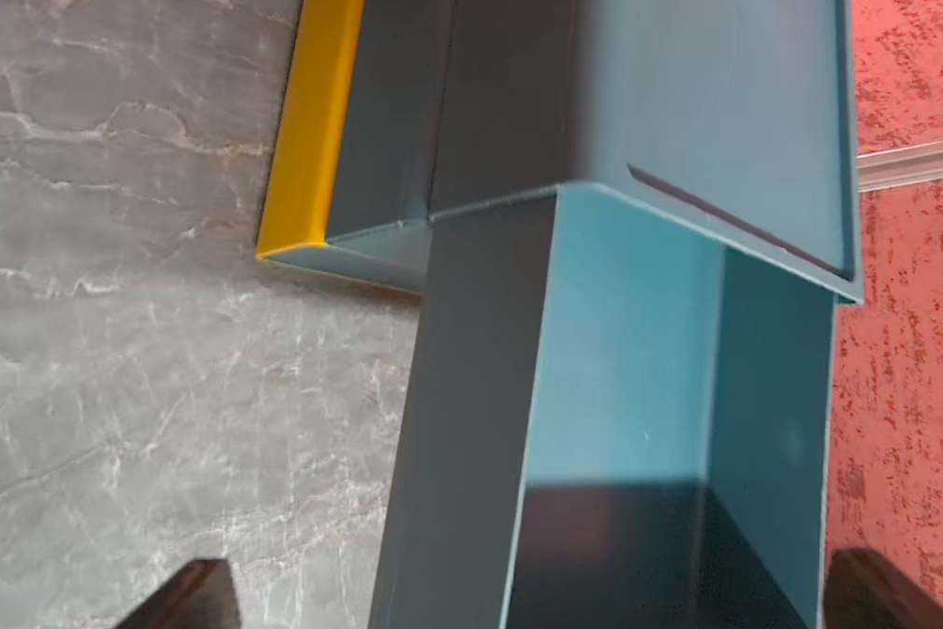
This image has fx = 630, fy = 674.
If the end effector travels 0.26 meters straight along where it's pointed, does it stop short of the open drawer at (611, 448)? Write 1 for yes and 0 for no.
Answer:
0
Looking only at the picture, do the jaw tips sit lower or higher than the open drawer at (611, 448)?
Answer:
The jaw tips are lower in the picture.
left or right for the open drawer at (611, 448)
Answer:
Right, that's it.
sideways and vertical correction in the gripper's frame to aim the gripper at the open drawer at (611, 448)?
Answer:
Shift 0.034 meters to the right and 0.112 meters down.
